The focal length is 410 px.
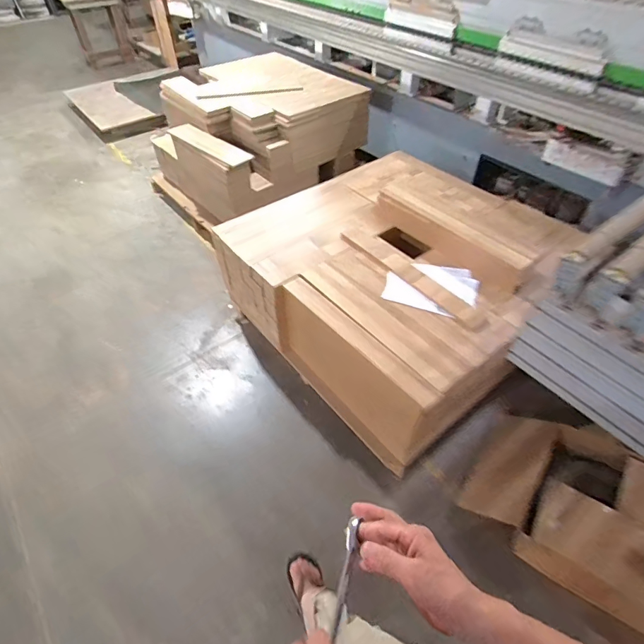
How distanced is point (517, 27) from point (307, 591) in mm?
2794

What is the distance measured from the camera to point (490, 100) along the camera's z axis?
2.39 meters

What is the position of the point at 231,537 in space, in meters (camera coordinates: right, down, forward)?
(-0.320, 0.767, 1.456)

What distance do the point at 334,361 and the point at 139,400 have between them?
0.93m

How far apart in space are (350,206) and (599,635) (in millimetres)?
1798

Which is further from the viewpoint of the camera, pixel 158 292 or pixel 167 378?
pixel 158 292

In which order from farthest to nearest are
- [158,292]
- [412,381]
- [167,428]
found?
[158,292] → [167,428] → [412,381]

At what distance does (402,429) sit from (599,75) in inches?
78.53

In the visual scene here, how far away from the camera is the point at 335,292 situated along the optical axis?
4.903 ft

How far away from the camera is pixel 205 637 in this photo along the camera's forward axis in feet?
4.05

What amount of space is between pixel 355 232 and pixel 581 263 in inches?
37.52

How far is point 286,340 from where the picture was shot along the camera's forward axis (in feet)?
5.70

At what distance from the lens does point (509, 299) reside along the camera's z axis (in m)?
1.53

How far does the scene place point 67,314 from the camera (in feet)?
7.28

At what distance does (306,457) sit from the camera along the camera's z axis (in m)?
1.63

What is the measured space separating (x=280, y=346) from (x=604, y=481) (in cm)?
139.5

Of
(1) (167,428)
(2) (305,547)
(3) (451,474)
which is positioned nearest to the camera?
(2) (305,547)

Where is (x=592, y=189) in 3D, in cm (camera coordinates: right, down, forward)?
(136.3, -66.8, 206.8)

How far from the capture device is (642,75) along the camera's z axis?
79.93 inches

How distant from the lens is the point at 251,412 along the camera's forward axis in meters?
1.80

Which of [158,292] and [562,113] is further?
[158,292]

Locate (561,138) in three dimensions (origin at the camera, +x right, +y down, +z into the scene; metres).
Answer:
(1.192, -0.914, 2.037)

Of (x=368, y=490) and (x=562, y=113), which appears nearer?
(x=368, y=490)
